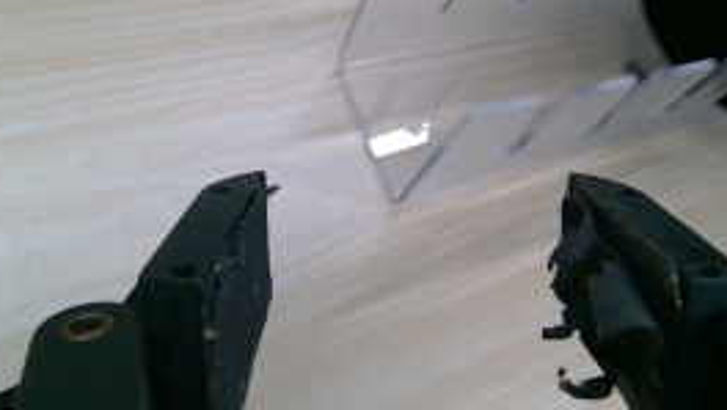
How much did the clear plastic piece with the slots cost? I can't tell its price from a photo.
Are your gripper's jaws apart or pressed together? They are apart, with a wide gap between them.
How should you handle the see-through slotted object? I should grip it gently by a solid part and avoid squeezing hard, so the plastic doesn't crack or get scratched.
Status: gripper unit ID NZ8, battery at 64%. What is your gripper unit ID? My gripper unit ID is NZ8.
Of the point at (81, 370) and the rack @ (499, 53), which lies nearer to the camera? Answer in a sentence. The point at (81, 370) is nearer the lens.
